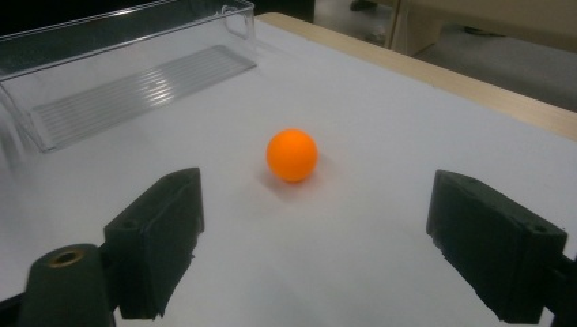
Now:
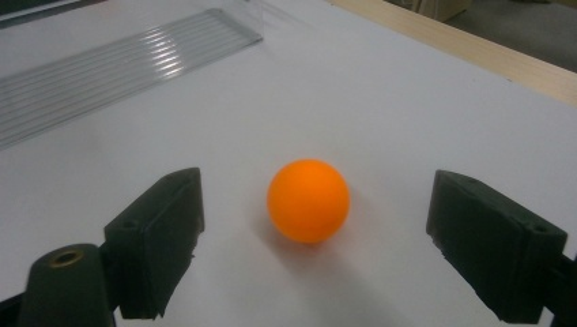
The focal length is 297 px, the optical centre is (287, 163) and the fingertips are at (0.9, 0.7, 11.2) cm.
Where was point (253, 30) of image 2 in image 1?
[249, 59]
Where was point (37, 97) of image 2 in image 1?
[93, 109]
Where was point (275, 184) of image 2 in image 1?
[271, 144]
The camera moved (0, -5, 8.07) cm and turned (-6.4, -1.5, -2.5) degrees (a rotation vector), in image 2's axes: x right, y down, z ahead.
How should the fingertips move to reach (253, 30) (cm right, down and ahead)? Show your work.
Match in image 1: (249, 59)
Lens distortion: small
With the camera's turn undone = (249, 59) rotated by (6.4, 1.5, 2.5) degrees = (261, 19)
Parallax in y = 19 − 30 = -11 px
Pixels from centre = 19 − 163 = -144 px
Depth = (focal length × move down − pixels from centre × move ahead) ÷ parallax = (297 × (-5) − (-144) × 8.07) ÷ (-11) = (-1485 − (-1162.08)) ÷ (-11) = -322.92 ÷ (-11) = 29.4 cm
Right of the camera = (x − centre x) × depth ÷ focal length = (253 − 287) × 29.4 ÷ 297 = -3.4 cm
Down from the camera = (y − centre y) × depth ÷ focal length = (30 − 163) × 29.4 ÷ 297 = -13.2 cm
Offset = (right, down, depth) − fingertips = (-3.4, -13.2, 29.4) − (0.9, 0.7, 11.2) = (-4.3, -13.9, 18.2) cm
If I closed now, would that point be between the fingertips? no
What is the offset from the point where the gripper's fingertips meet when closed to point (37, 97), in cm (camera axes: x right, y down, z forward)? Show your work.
Match in image 1: (93, 109)
Lens distortion: small
With the camera's turn undone = (93, 109) rotated by (6.4, 1.5, 2.5) degrees = (102, 67)
Parallax in x = 102 − 37 = 65 px
Pixels from centre = 102 − 287 = -185 px
Depth = (focal length × move right − pixels from centre × move ahead) ÷ parallax = (297 × 0 − (-185) × 8.07) ÷ 65 = (0 − (-1492.95)) ÷ 65 = 1492.95 ÷ 65 = 23.0 cm
Right of the camera ≈ -19.6 cm
Down from the camera ≈ -5.1 cm
Offset = (right, down, depth) − fingertips = (-19.6, -5.1, 23.0) − (0.9, 0.7, 11.2) = (-20.5, -5.8, 11.8) cm
If I closed now, would that point be between the fingertips? no
